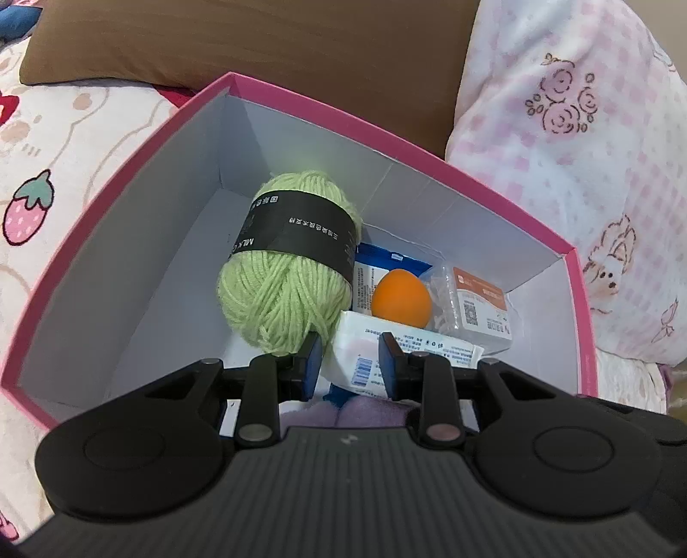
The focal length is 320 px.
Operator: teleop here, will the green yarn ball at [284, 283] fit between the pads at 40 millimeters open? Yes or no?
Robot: no
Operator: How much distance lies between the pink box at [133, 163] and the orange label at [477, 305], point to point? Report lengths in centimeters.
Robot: My estimate is 22.7 centimeters.
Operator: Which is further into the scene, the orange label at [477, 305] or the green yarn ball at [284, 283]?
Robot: The orange label, by depth.
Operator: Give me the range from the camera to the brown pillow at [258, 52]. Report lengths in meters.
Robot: I'd say 0.244 meters.
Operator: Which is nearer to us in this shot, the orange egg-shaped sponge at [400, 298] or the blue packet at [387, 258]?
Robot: The closer one is the orange egg-shaped sponge.
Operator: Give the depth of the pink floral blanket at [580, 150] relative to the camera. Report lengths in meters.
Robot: 0.215 meters.
